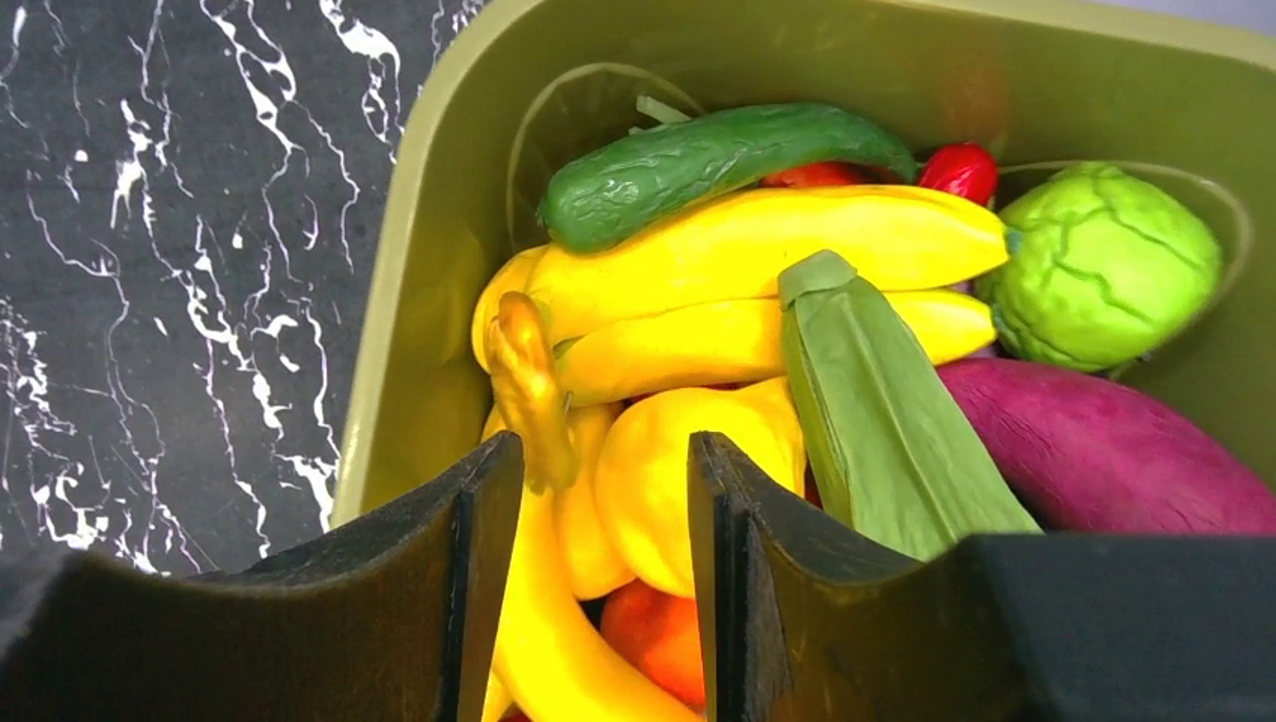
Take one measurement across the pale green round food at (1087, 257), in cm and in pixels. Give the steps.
True size: about 6.3 cm
Endpoints: (1041, 187), (1148, 351)
Size in the image = sqrt((1148 - 1041)^2 + (351 - 187)^2) = 196 px
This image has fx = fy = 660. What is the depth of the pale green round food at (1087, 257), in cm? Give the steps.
Depth = focal length * true size / size in the image = 660 * 6.3 / 196 = 21.2 cm
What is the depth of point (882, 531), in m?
0.19
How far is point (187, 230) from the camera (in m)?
0.33
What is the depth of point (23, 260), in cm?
33.1
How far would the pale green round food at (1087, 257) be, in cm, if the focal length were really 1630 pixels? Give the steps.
Depth = focal length * true size / size in the image = 1630 * 6.3 / 196 = 52.4 cm
